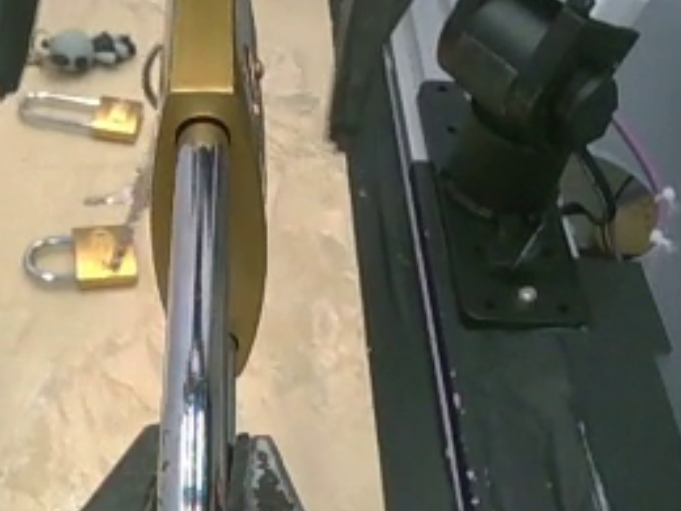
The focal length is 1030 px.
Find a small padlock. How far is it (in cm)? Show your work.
Pixel: (106, 263)
Edge pixels: (24, 263), (134, 254)
Size in pixels = √((134 − 24)² + (263 − 254)²) = 110 px
True size ≈ 5.9 cm
Depth = focal length × true size / size in pixels = 1030 × 5.9 / 110 = 55.2 cm
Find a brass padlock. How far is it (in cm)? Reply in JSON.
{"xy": [106, 119], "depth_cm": 60.8}
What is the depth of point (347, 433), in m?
0.494
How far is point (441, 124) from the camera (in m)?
0.638
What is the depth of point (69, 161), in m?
0.595
